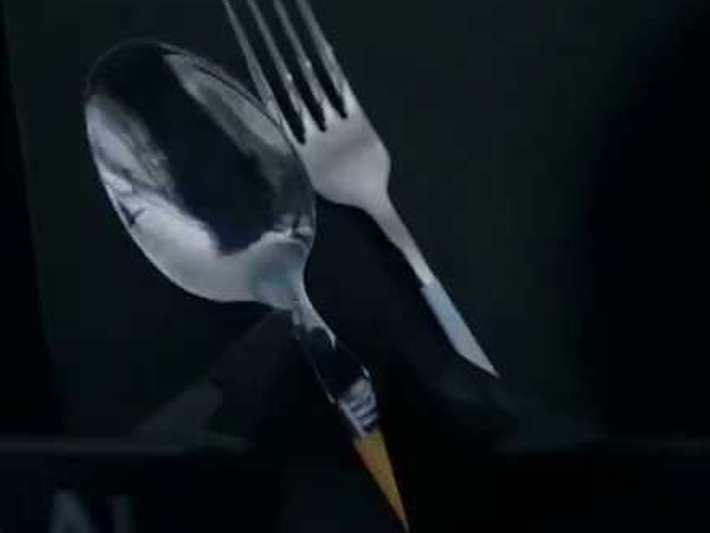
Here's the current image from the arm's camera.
Suppose a half-photo thumbnail must exclude the spoon at (x=198, y=171). Which half, right or left, should it show?
Right

Which vertical edge of the picture, right or left, is nearest to the spoon at (x=198, y=171)?
Left

